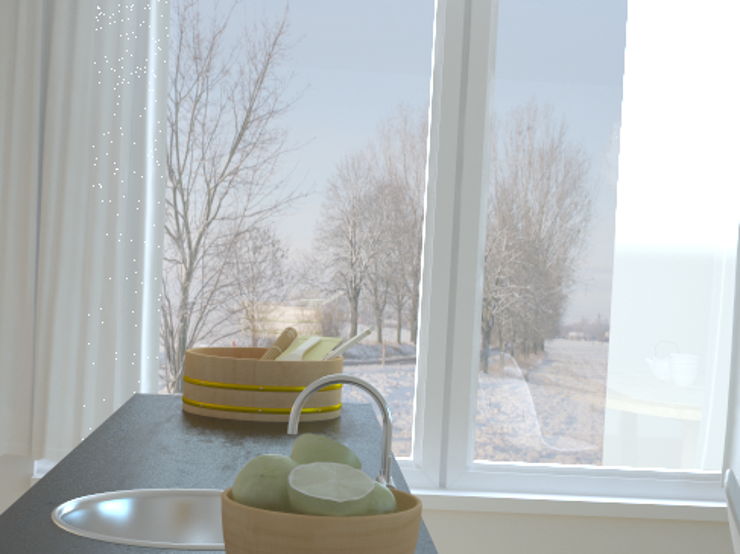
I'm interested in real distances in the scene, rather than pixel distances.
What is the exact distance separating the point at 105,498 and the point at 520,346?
2727 mm

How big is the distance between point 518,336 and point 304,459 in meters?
3.24

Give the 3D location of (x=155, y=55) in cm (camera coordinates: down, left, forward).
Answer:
(-72, 70, 438)

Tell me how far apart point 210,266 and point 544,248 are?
1139 millimetres

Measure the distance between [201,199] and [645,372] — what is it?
163 cm

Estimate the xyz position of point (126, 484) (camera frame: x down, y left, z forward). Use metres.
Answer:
(0.33, 0.39, 2.15)

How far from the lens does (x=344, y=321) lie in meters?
4.57

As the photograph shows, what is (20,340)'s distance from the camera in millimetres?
4346

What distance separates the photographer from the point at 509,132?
4.58m

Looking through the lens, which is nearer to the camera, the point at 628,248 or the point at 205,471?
the point at 205,471

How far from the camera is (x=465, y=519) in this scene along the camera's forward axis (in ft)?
14.8

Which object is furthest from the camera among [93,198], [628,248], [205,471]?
[628,248]

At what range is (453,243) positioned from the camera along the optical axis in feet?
15.1

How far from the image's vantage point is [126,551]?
1.69 metres

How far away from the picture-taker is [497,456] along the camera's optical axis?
4.61m

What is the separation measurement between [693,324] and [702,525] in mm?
687

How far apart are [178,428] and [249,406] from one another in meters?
0.23

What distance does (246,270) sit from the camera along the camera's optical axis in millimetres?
4543

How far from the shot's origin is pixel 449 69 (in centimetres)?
453

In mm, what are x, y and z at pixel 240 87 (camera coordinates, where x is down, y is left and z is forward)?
(-639, 434, 4529)

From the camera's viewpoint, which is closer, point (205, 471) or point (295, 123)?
point (205, 471)

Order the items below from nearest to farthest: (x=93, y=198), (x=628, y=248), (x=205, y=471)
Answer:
1. (x=205, y=471)
2. (x=93, y=198)
3. (x=628, y=248)

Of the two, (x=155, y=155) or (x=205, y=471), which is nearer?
(x=205, y=471)
